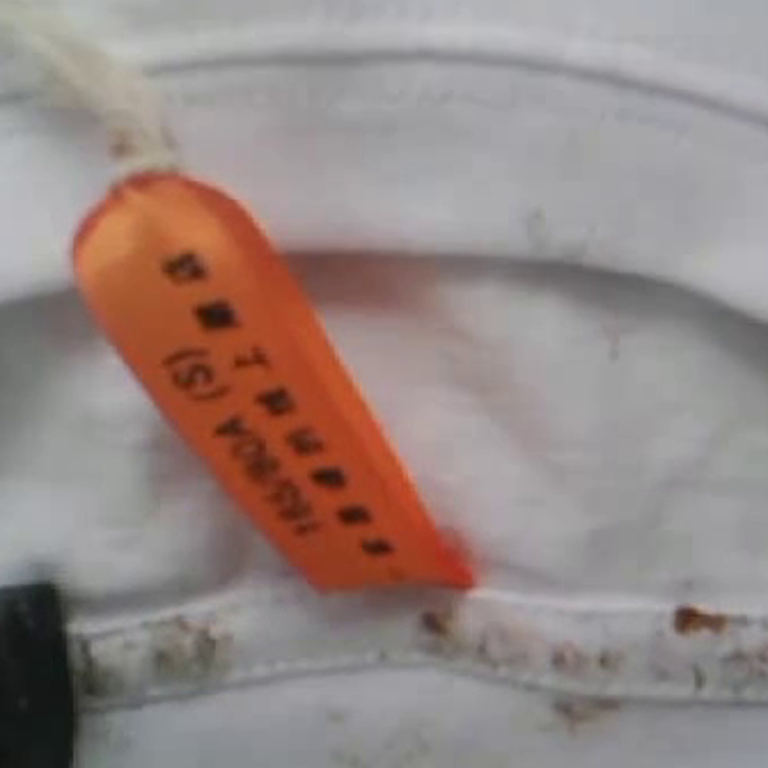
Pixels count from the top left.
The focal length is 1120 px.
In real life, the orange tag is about 0.05 m long.
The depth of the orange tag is 0.10 m.
